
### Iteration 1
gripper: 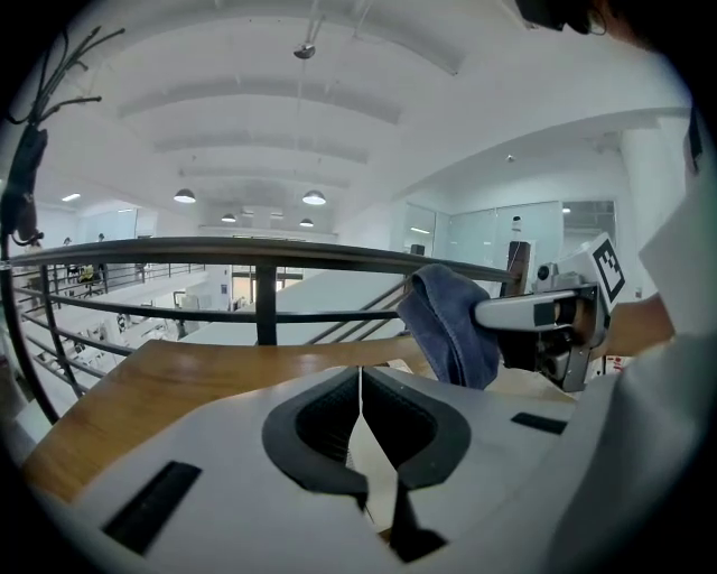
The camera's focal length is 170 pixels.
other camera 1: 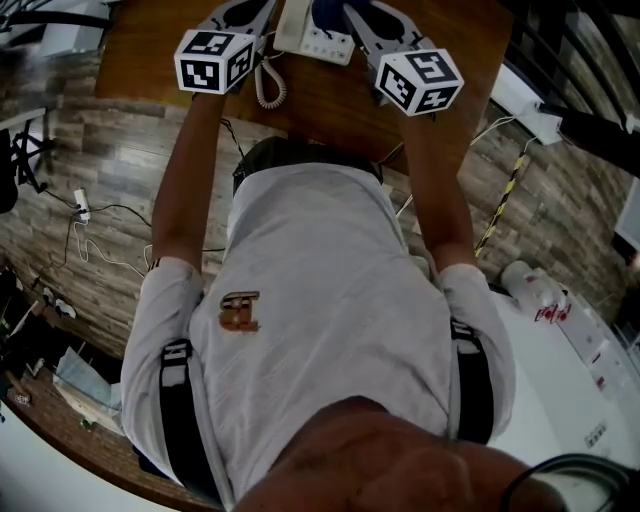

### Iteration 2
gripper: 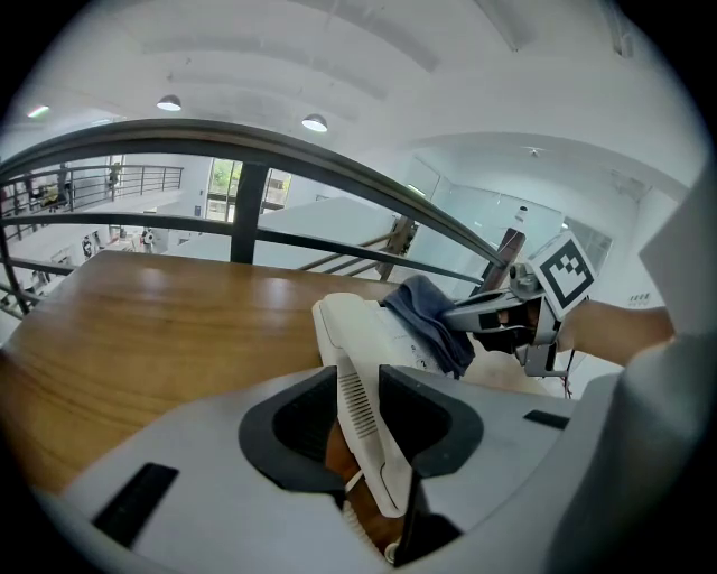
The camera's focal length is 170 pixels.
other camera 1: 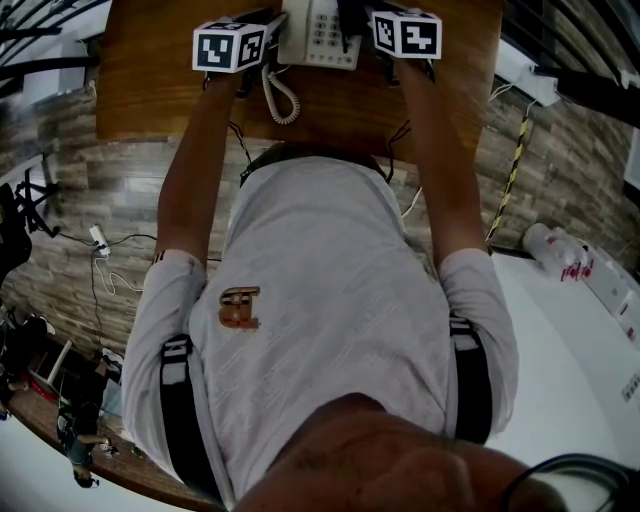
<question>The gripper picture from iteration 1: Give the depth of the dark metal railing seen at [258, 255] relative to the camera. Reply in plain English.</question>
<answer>The depth is 0.42 metres.</answer>
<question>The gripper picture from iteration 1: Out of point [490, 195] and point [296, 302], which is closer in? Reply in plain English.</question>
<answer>Point [296, 302] is closest.</answer>
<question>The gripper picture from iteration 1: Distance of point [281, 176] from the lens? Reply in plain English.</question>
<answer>The depth is 4.79 metres.</answer>
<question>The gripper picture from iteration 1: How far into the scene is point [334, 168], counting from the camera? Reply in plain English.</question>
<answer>That's 4.78 metres.</answer>
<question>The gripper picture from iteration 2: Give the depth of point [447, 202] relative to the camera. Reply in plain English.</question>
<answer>Somewhere near 4.55 metres.</answer>
